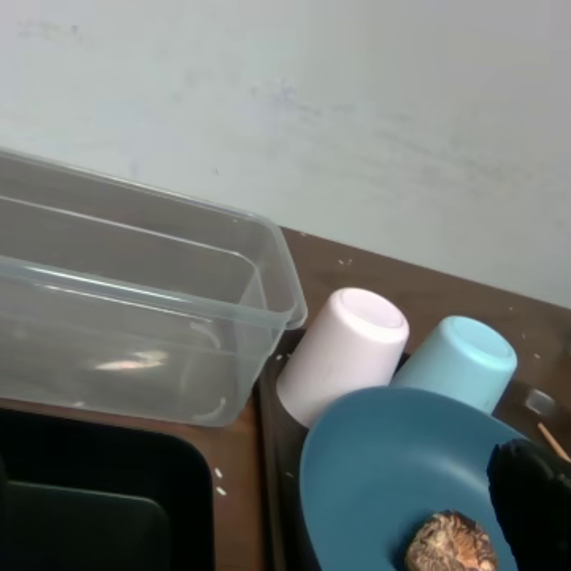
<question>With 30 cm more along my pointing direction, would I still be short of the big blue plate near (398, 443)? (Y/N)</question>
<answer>N</answer>
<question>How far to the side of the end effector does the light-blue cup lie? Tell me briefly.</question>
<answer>From here, 14.2 cm to the right.</answer>
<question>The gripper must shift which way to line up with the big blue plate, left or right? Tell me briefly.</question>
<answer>I'm going with right.</answer>
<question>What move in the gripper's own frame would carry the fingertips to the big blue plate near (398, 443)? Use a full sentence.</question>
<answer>Move 10.0 cm to the right, 17.2 cm down and 19.1 cm forward.</answer>
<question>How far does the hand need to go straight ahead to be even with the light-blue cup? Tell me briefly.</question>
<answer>The light-blue cup: 21.5 cm.</answer>
